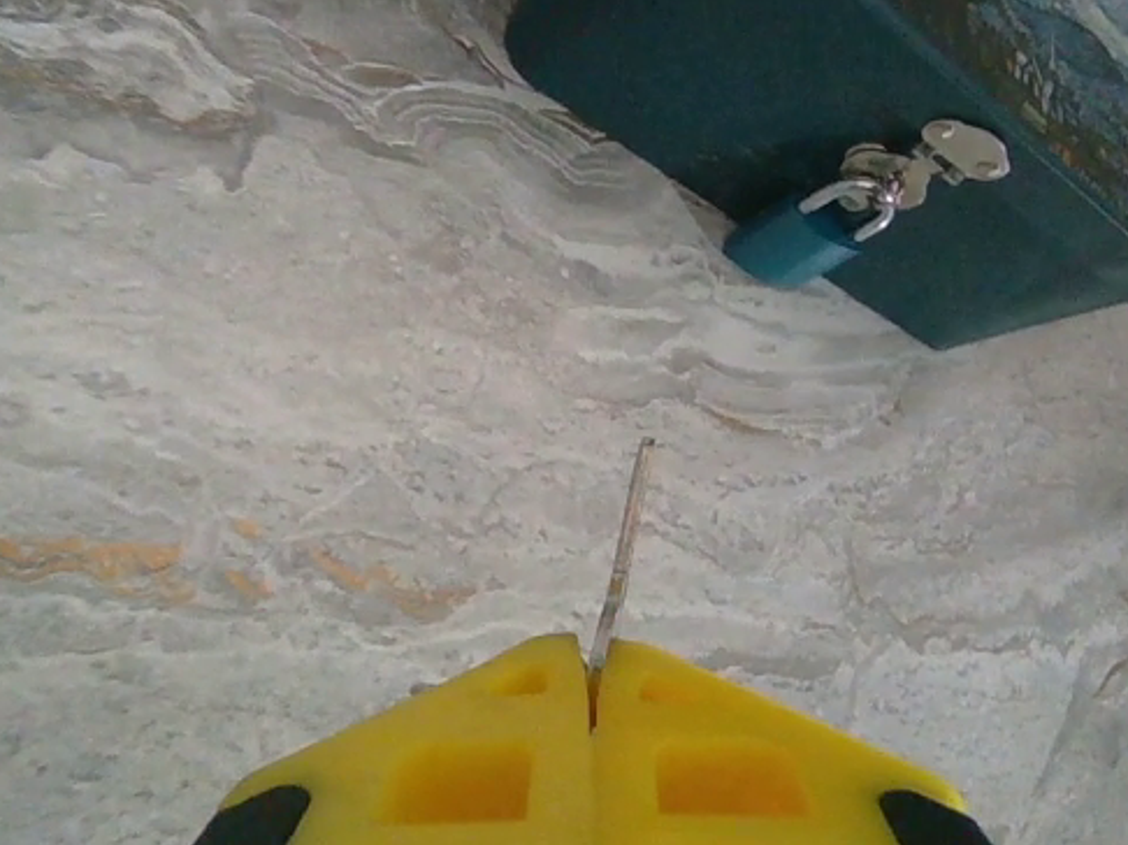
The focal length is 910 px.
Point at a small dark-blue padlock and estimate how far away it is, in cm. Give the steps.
Position in the image: (797, 242)
Edges: (741, 267), (898, 197)
Apparent size = sqrt((898 - 741)^2 + (267 - 197)^2) = 172 px
Actual size ≈ 4.4 cm
Distance = focal length * actual size / apparent size = 910 * 4.4 / 172 = 23.3 cm
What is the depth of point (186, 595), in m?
0.149
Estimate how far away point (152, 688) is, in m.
0.143
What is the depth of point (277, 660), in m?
0.155
